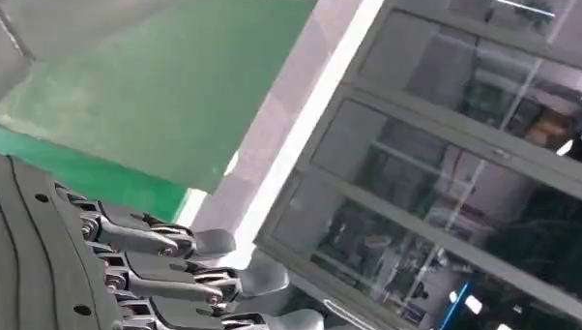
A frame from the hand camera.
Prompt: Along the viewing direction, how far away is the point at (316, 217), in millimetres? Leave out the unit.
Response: 2609

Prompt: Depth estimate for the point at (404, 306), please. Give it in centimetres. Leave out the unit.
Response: 238.9

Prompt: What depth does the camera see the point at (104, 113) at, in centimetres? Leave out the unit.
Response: 41.3

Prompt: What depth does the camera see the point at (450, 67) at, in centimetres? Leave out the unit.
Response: 256.8

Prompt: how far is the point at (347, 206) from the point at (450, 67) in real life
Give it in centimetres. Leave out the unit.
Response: 102.9

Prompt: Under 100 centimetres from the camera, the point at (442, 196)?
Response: No.

